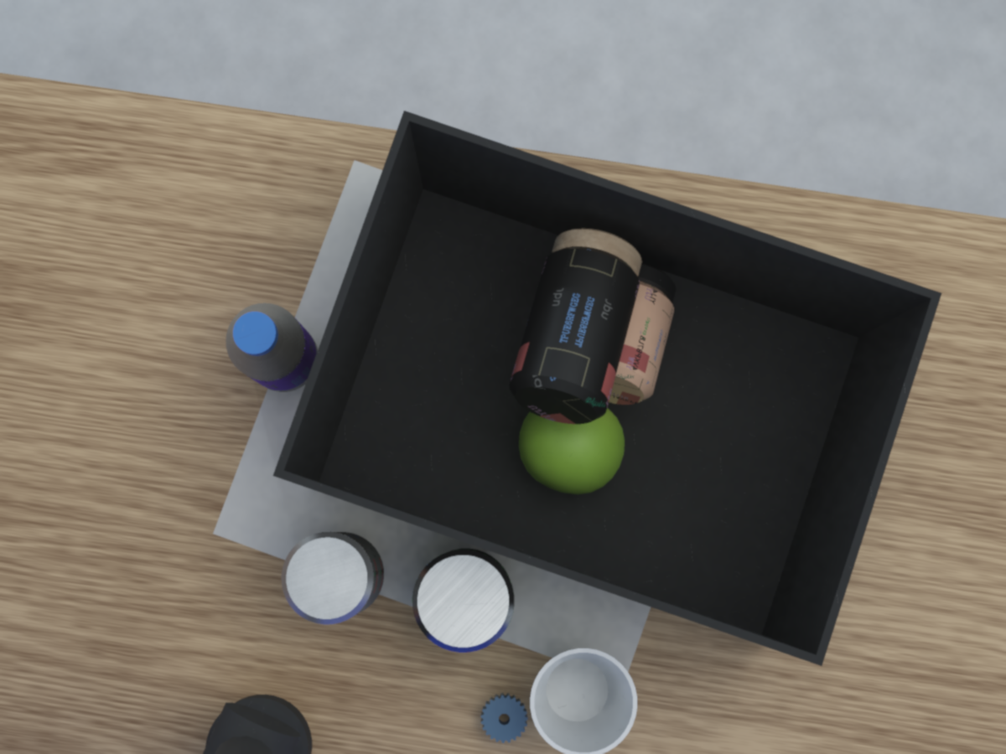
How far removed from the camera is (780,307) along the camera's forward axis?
1.29 metres

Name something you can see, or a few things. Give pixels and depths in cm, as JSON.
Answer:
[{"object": "bottle", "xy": [271, 347], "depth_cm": 114.4}, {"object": "gear", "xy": [507, 726], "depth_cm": 125.0}]

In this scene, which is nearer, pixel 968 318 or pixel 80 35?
pixel 968 318

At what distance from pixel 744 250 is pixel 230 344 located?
1.228 ft

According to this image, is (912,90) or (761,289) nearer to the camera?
(761,289)

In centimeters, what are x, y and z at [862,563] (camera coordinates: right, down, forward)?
(28.4, 14.8, 128.6)

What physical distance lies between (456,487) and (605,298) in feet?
0.74

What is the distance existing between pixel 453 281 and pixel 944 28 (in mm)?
932

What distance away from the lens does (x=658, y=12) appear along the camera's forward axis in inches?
76.95

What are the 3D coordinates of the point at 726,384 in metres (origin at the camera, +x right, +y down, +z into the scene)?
(0.178, 0.006, 1.295)

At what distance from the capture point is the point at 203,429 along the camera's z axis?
1294 mm

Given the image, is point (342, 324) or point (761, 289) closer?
point (342, 324)

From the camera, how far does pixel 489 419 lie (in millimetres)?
1291

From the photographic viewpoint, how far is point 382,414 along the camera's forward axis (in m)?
1.29

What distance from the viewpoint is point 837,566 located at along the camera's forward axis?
1.09 m

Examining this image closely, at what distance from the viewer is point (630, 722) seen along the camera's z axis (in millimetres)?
1175

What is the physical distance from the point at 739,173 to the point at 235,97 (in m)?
0.61

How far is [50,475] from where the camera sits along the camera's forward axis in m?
1.29
